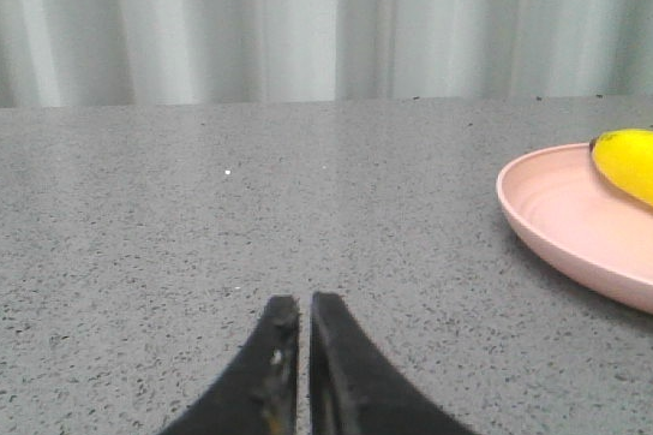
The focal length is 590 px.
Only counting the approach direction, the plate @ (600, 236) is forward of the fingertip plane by 0.208 meters.
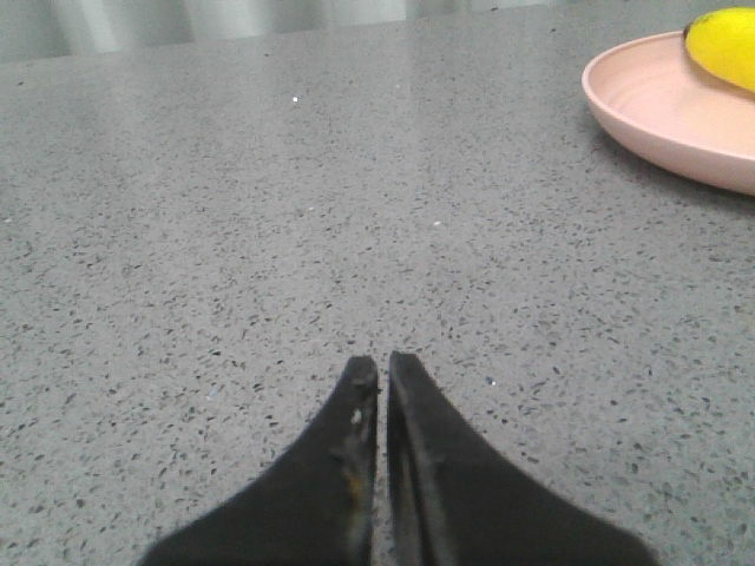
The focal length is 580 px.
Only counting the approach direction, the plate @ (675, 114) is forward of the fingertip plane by 0.231 meters.
